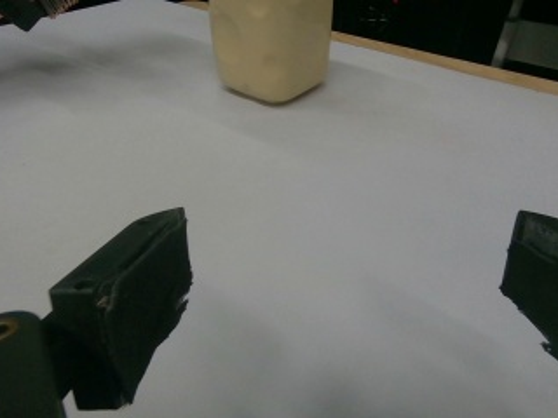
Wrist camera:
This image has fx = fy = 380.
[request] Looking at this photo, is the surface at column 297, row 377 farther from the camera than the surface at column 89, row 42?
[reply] no
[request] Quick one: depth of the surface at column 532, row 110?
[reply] around 31.2 centimetres
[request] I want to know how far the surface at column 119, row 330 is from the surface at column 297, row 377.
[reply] around 10.2 centimetres
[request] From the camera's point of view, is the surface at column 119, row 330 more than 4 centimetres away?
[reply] yes
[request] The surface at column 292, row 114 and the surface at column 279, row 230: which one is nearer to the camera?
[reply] the surface at column 279, row 230
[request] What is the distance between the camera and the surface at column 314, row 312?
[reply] around 17.1 centimetres
